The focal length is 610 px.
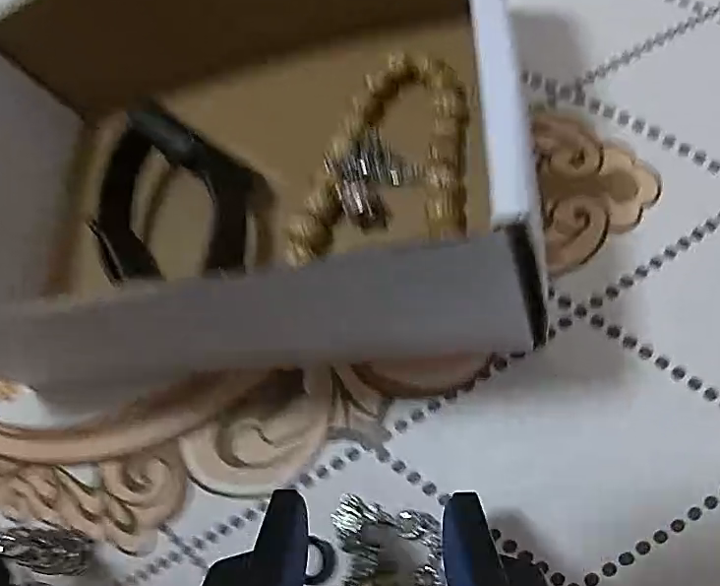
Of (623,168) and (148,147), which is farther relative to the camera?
(148,147)

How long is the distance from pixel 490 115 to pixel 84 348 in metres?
0.111

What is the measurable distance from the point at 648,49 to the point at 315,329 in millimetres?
132

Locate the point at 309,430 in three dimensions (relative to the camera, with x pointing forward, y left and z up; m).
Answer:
(0.156, 0.013, -0.036)

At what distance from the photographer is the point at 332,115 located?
0.186 meters

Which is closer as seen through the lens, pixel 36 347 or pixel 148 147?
pixel 36 347

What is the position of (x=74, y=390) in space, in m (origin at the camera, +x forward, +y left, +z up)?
(0.189, 0.097, -0.031)

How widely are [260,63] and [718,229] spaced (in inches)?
6.23

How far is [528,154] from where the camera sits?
88mm

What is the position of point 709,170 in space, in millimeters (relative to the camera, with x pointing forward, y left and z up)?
(143, -94, 35)

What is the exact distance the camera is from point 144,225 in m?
0.199

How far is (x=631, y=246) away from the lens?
14.4 centimetres

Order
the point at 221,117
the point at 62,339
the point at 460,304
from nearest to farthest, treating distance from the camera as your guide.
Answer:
the point at 460,304 < the point at 62,339 < the point at 221,117

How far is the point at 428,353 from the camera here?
14.7cm

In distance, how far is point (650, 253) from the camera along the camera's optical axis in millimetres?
141

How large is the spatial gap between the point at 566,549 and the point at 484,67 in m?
0.105

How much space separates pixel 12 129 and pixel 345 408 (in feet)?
0.521

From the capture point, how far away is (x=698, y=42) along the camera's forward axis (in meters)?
0.155

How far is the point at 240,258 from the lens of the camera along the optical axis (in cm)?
17.5

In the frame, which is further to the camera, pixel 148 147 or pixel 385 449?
pixel 148 147

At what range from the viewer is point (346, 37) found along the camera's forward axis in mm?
195

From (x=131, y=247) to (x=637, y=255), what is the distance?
0.494ft

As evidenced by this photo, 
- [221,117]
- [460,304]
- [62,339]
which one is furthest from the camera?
[221,117]
